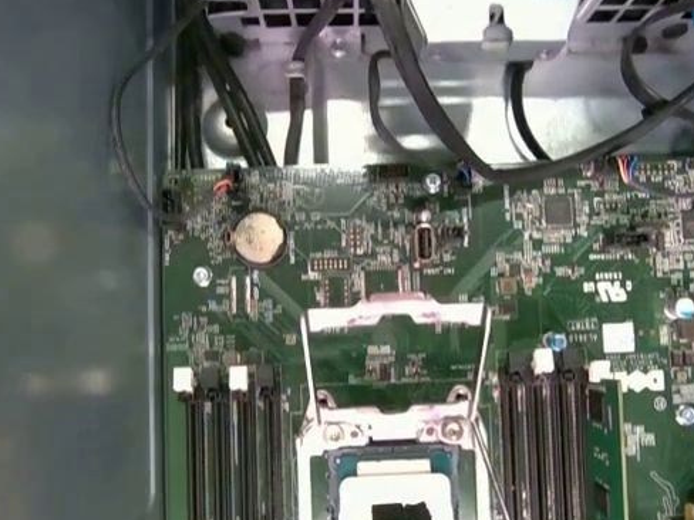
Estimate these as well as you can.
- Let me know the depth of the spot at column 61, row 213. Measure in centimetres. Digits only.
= 16.2
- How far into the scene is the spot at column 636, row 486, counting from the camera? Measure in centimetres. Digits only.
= 21.7
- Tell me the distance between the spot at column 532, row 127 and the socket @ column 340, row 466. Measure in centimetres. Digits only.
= 16.6
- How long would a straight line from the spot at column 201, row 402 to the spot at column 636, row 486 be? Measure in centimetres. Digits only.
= 17.8
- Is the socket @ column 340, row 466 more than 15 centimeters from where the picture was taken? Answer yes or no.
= Yes
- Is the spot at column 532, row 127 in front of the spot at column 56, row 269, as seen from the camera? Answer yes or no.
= No
